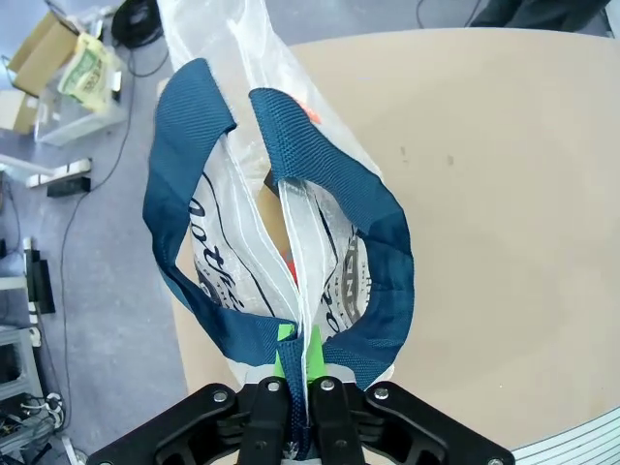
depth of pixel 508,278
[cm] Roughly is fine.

39

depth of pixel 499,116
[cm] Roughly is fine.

39

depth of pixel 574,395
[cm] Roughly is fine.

38

